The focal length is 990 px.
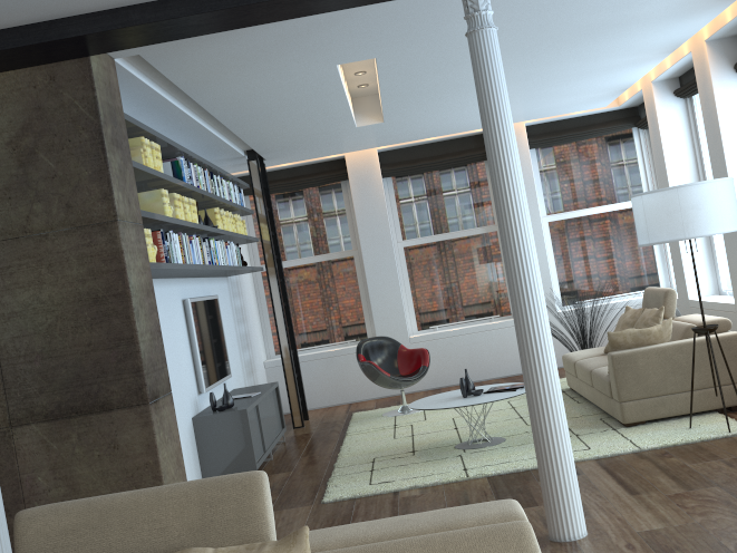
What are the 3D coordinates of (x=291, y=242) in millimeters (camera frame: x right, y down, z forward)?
(-970, -429, 12471)

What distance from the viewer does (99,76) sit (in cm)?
545

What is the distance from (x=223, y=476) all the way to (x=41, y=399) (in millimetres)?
2687

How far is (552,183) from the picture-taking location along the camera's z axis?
12.4 meters

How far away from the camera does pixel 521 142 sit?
39.4 ft

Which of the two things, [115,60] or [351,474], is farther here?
[351,474]

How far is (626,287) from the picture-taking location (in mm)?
12285

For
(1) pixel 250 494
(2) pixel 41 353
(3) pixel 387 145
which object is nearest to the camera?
(1) pixel 250 494

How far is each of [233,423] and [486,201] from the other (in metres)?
5.57

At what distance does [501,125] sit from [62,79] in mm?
2365

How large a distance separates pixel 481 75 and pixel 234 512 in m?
2.83

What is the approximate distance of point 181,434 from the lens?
750 cm

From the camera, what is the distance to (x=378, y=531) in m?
3.02

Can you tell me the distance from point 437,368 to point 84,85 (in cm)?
744

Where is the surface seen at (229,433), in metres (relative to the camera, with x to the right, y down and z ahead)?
(-1.12, 1.26, 7.92)

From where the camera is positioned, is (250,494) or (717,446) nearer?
(250,494)

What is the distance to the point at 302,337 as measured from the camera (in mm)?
12433

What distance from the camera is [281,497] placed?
719 cm

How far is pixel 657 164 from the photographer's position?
422 inches

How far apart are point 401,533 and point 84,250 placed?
301 cm

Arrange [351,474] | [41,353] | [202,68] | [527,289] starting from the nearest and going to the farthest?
1. [527,289]
2. [41,353]
3. [202,68]
4. [351,474]

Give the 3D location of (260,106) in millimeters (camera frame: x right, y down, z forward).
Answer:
(-880, -1384, 8054)

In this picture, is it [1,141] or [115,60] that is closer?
[1,141]
